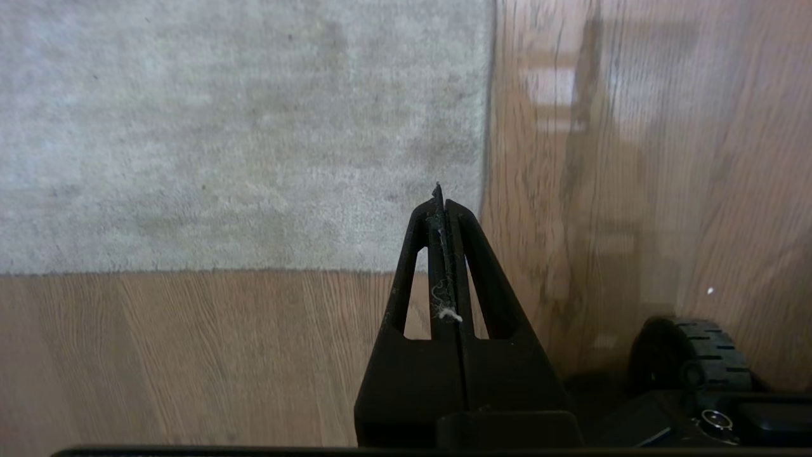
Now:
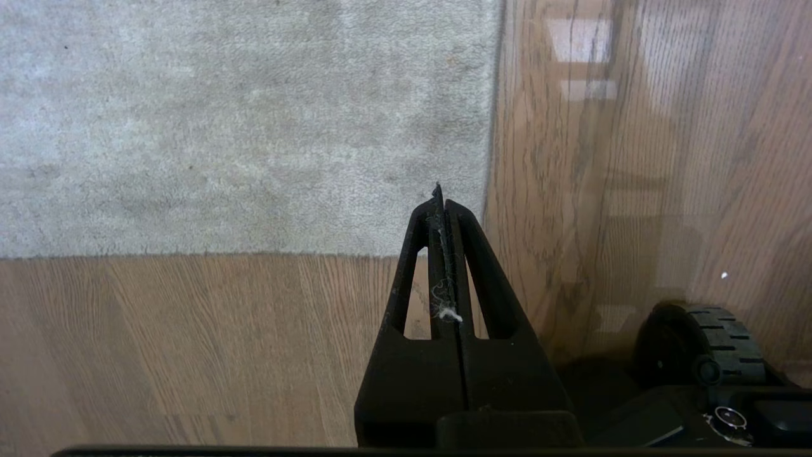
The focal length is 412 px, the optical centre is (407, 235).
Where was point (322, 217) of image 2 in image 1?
[326, 234]
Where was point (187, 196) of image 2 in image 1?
[199, 214]
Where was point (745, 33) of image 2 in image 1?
[712, 66]
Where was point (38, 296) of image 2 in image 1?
[48, 313]
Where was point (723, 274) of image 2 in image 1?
[709, 290]
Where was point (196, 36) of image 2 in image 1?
[215, 67]
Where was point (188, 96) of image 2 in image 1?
[204, 121]
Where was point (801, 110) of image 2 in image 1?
[769, 134]
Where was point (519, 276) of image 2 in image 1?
[514, 292]
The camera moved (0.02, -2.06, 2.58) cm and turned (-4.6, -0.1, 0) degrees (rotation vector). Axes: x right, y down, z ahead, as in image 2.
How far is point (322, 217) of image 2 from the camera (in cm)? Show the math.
Match in image 1: (326, 234)
Lens distortion: small
With the camera's turn undone = (326, 234) rotated by (4.6, 0.1, 0) degrees = (326, 201)
Disparity in y = 201 - 217 = -16 px
Pixels from centre = 201 - 235 = -34 px
Depth = (focal length × move down - pixels from centre × move ahead) / disparity = (412 × (-2.06) - (-34) × 2.58) / (-16) = (-848.72 - (-87.72)) / (-16) = -761 / (-16) = 47.6 cm
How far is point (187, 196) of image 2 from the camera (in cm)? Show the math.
Match in image 1: (199, 214)
Lens distortion: small
With the camera's turn undone = (199, 214) rotated by (4.6, 0.1, 0) degrees = (198, 181)
Disparity in y = 181 - 196 = -15 px
Pixels from centre = 181 - 235 = -54 px
Depth = (focal length × move down - pixels from centre × move ahead) / disparity = (412 × (-2.06) - (-54) × 2.58) / (-15) = (-848.72 - (-139.32)) / (-15) = -709.4 / (-15) = 47.3 cm
